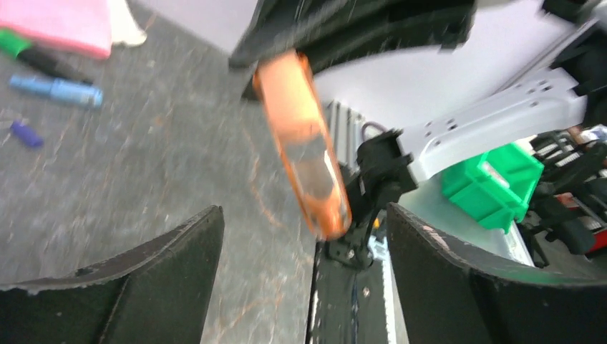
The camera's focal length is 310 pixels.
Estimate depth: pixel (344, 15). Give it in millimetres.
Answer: That's 144 millimetres.
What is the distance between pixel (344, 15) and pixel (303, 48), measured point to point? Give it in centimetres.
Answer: They're about 2.4 centimetres apart.
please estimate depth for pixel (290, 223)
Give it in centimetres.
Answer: Close to 43.7 centimetres.
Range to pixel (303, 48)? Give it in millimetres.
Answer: Estimated at 148 millimetres.
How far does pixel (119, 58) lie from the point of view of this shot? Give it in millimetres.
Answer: It's roughly 459 millimetres from the lens.
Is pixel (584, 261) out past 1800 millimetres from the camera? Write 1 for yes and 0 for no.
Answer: 1
